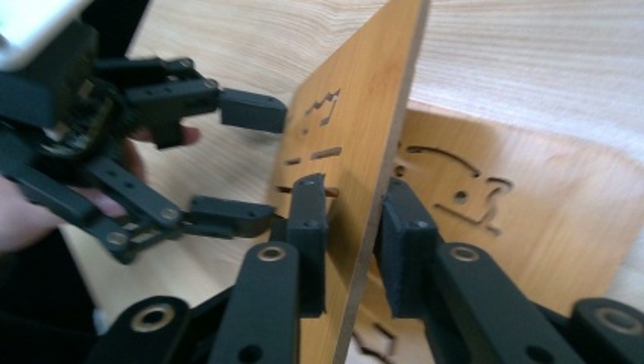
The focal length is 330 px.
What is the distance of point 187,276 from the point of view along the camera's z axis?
24.7cm

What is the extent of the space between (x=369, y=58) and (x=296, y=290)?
2.69 inches

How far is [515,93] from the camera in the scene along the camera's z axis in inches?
5.62

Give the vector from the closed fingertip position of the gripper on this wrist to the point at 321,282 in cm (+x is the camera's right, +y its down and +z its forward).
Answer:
(-0.9, 1.6, -4.0)

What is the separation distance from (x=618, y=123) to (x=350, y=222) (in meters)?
0.112

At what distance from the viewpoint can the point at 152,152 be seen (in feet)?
1.081

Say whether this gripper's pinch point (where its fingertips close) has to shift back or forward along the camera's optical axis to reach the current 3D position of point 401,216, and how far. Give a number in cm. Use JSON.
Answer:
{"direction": "back", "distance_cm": 4.0}

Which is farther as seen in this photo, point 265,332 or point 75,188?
point 75,188

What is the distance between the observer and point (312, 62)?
0.222 metres

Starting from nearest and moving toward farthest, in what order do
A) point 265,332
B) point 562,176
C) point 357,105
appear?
1. point 265,332
2. point 357,105
3. point 562,176

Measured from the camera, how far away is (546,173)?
0.403 feet

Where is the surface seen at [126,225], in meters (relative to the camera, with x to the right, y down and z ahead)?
(-0.087, 0.020, 0.147)

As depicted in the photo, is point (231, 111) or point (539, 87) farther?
point (231, 111)

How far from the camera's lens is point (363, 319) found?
15.0 centimetres

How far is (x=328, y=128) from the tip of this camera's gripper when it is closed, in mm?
29

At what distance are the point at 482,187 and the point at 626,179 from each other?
44 mm

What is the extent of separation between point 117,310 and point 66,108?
0.752 feet

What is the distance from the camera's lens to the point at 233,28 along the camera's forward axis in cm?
29.3

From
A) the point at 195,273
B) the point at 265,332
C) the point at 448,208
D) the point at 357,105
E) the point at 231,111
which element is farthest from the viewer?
the point at 195,273

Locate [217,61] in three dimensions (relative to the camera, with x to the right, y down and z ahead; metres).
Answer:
(-0.093, -0.108, 0.295)

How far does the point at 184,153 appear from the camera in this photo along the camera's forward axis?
29.3cm

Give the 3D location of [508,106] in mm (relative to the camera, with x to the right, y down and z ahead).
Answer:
(81, -33, 143)

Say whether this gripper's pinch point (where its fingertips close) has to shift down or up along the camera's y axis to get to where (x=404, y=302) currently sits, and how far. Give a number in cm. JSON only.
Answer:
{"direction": "down", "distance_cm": 2.1}

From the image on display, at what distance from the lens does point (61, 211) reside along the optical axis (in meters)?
0.138

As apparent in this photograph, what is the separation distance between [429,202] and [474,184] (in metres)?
0.020

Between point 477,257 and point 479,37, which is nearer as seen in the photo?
point 477,257

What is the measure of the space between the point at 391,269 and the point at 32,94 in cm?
14.1
